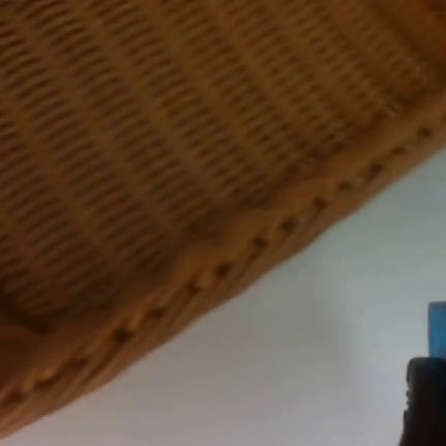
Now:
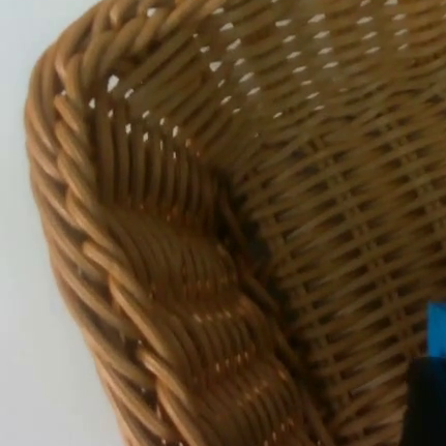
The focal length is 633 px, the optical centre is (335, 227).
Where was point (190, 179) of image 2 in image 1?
out of view
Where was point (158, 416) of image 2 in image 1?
out of view
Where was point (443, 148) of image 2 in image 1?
[41, 38]
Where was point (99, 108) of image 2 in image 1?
out of view
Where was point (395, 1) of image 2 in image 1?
out of view
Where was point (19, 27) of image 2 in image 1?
out of view
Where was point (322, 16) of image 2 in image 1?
out of view
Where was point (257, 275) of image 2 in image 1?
out of view
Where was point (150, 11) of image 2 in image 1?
out of view
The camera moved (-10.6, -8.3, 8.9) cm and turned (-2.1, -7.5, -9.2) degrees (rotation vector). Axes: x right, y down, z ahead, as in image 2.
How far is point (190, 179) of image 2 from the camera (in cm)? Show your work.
In image 1: out of view, so can't triangulate
Estimated depth ≈ 17.2 cm
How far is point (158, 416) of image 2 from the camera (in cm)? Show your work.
In image 1: out of view, so can't triangulate
Estimated depth ≈ 12.4 cm
